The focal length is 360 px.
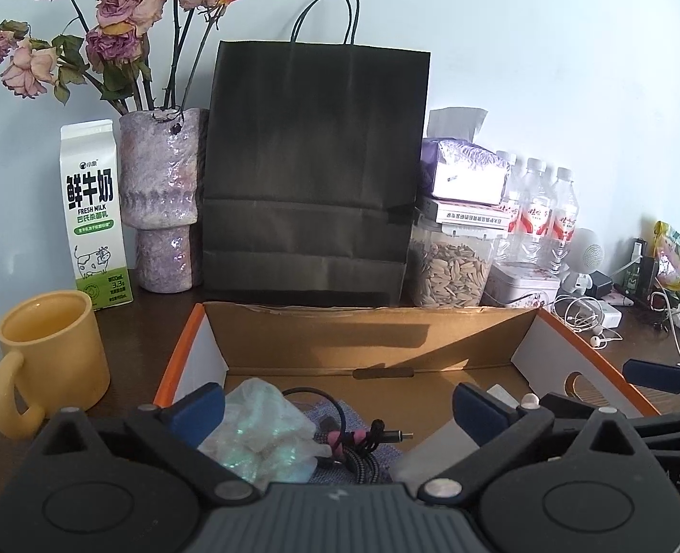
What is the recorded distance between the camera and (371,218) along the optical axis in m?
0.424

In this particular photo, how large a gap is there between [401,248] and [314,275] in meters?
0.112

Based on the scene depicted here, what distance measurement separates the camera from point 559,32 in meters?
0.428

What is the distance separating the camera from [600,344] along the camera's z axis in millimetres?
405

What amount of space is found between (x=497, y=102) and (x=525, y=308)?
346mm

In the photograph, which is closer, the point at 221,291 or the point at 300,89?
the point at 300,89

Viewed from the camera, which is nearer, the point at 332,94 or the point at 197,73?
the point at 332,94

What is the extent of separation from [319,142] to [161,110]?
19.1 centimetres

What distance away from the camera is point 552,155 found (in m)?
0.511

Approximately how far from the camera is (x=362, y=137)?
0.392 metres

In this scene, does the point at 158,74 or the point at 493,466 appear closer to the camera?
the point at 493,466

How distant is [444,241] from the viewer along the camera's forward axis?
0.434m

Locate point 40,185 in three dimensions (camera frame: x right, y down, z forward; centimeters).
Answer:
(-53.3, -17.3, 45.7)

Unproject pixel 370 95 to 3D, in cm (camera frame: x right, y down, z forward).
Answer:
(3.5, -20.9, 37.5)

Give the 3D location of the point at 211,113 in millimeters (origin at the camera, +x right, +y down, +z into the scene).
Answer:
(-149, -192, 370)

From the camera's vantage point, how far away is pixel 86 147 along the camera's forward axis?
12.42 inches

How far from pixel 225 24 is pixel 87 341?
449 mm

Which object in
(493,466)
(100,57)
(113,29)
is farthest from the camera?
(100,57)

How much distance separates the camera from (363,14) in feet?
1.364

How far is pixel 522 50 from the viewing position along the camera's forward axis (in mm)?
443

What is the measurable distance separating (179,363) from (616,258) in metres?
0.798

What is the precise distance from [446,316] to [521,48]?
476mm

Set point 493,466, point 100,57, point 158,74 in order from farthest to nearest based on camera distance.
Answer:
point 158,74
point 100,57
point 493,466
